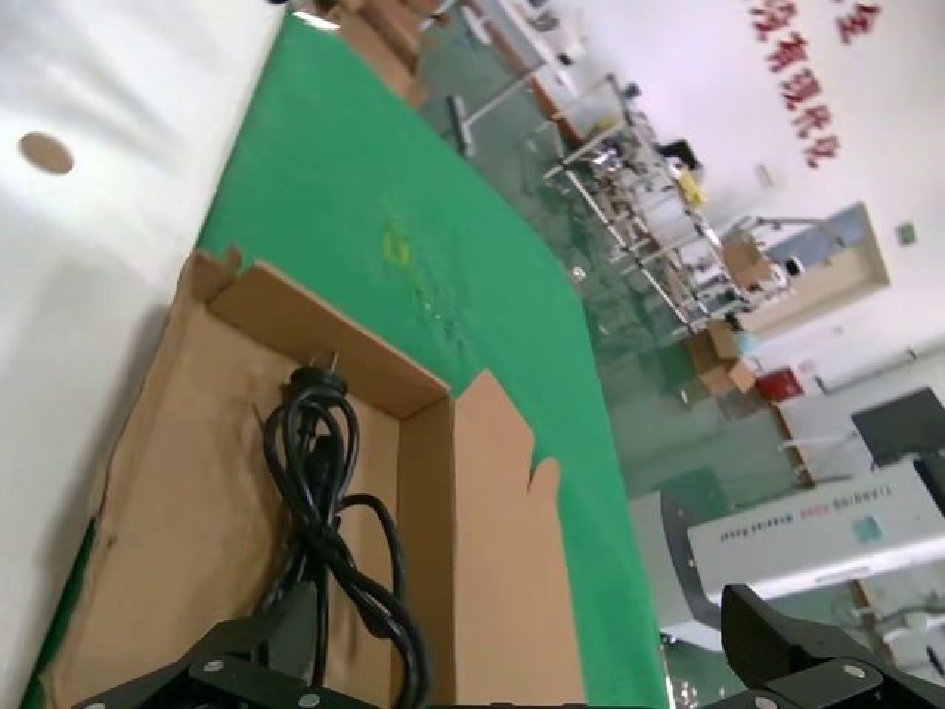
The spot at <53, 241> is 0 cm above the work surface.
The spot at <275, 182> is 0 cm above the work surface.
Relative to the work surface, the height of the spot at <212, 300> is 2 cm.
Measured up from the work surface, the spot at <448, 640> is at 5 cm.
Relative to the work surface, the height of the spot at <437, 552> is 4 cm.
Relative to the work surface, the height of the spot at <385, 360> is 5 cm.
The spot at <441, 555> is 4 cm above the work surface.
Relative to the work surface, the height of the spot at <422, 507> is 3 cm.
